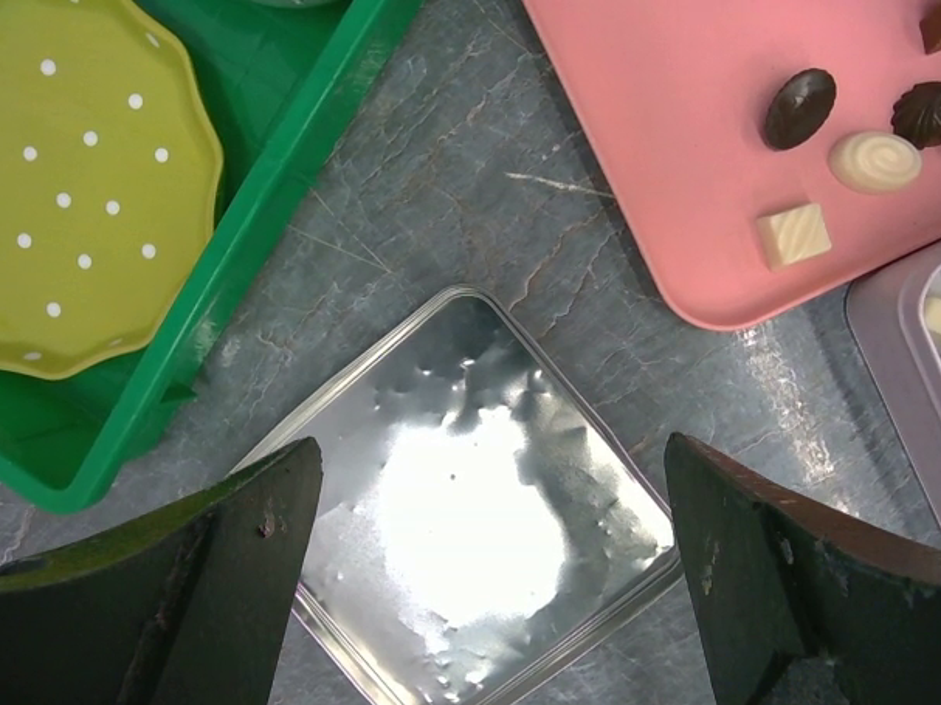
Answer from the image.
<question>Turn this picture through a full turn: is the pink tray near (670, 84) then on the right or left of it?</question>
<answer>right</answer>
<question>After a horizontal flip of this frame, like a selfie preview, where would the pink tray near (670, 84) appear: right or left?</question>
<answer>left</answer>
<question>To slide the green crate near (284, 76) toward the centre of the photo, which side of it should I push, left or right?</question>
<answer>left</answer>
